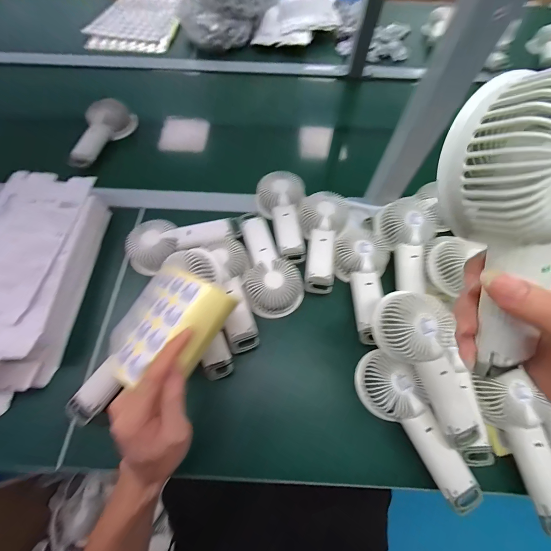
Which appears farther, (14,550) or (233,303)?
(14,550)

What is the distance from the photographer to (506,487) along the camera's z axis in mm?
316

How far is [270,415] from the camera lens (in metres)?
0.456

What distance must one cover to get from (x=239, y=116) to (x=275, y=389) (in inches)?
51.51

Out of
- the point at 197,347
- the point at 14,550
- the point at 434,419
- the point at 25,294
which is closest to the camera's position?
the point at 197,347

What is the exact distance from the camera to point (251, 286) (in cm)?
37.5

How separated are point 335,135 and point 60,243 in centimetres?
78.5

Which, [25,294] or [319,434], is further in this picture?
[319,434]

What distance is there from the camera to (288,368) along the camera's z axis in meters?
0.481

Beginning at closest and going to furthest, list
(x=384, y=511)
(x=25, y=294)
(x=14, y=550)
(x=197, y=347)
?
(x=197, y=347) < (x=25, y=294) < (x=384, y=511) < (x=14, y=550)

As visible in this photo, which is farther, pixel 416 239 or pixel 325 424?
pixel 325 424

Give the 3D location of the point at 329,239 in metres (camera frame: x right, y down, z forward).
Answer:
(0.088, -0.059, 0.418)

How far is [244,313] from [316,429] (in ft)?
0.875

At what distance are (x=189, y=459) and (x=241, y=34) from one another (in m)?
0.932

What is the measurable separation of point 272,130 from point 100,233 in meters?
1.375

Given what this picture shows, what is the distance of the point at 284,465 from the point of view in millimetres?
435

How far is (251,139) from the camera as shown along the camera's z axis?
1.467 metres

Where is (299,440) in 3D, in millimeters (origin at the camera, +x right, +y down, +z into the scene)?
(42, 291, 452)

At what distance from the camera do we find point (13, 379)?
33.3 cm

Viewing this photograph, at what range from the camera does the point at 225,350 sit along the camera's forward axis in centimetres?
34.3

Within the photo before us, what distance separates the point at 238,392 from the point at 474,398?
0.338 meters

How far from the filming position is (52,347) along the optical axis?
14.08 inches

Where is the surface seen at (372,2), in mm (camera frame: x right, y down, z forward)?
(195, -548, 514)
